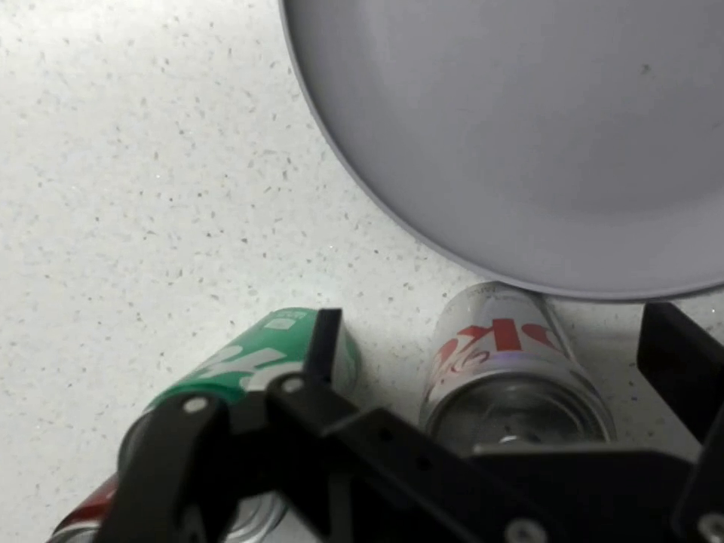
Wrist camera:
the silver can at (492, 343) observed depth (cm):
17.3
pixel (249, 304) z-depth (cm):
26.7
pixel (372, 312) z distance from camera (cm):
25.7
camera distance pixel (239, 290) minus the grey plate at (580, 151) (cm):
4.3
